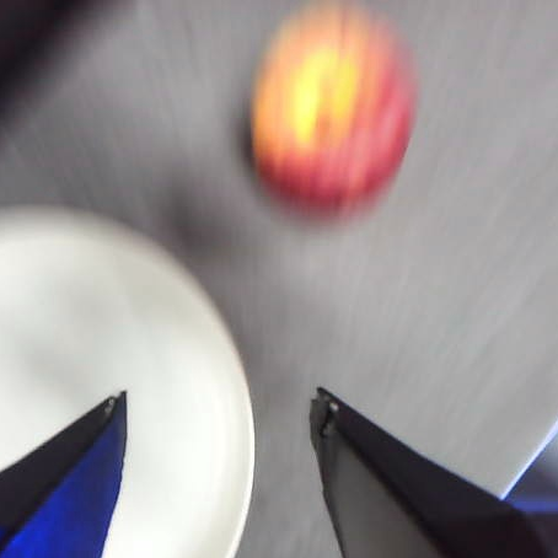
[request] in the cam frame, jaws up or down toward the apple seen at 334,110
[reply] up
[request] Left of the end effector or right of it, where's the apple seen at 334,110?
[reply] right
[request] Along the gripper's forward direction, how far do the fingertips have left to the apple seen at 334,110?
[reply] 0.153 m
